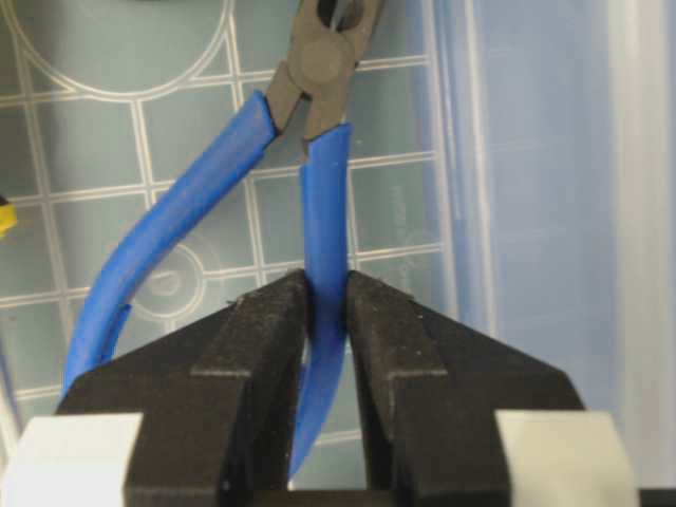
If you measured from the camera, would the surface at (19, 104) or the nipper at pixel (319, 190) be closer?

the nipper at pixel (319, 190)

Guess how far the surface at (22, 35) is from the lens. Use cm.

17 cm

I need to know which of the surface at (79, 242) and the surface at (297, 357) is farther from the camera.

the surface at (79, 242)

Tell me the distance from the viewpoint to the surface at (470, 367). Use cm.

9 cm

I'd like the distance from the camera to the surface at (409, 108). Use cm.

18 cm

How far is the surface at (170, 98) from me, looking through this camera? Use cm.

17 cm

